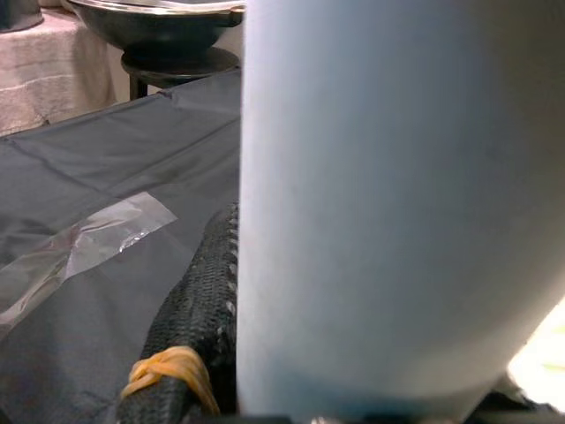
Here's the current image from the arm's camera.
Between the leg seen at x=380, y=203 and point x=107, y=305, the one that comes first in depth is the leg seen at x=380, y=203.
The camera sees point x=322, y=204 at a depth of 51mm.
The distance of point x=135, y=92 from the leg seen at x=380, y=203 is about 887mm.
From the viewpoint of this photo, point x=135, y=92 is 817mm away.
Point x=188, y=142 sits 494mm from the camera.
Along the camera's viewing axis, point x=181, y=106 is 591mm out.
